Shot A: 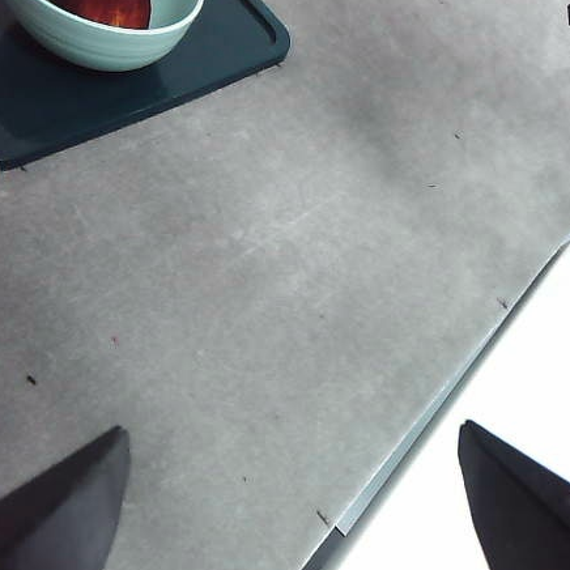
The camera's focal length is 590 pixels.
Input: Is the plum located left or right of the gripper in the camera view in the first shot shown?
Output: left
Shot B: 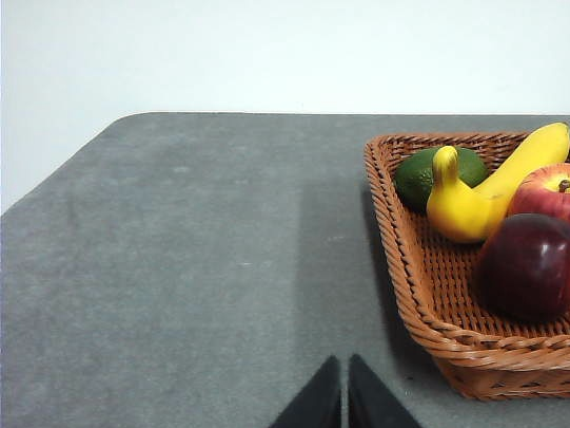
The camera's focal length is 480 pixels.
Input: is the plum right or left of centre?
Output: right
